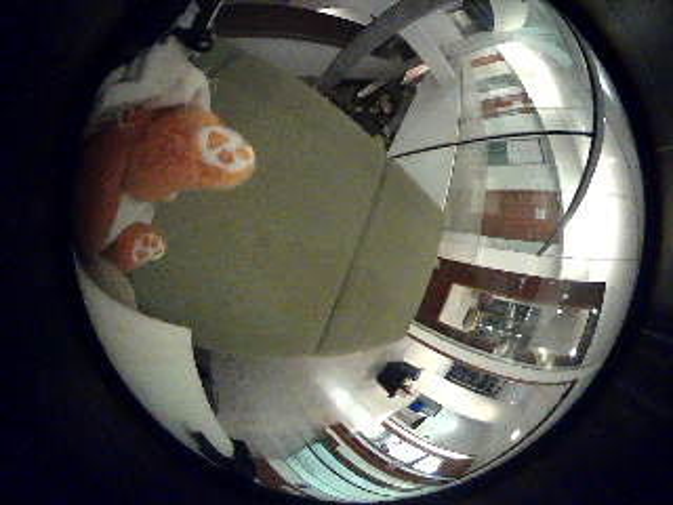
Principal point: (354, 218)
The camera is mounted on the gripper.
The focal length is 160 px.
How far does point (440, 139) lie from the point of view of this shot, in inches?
around 98.1 in
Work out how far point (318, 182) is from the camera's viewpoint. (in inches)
around 15.1 in
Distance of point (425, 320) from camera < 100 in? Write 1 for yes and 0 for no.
1
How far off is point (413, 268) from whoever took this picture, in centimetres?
around 66.6 cm
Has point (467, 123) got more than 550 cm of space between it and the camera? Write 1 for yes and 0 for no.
0
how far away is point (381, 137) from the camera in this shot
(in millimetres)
around 5068 mm
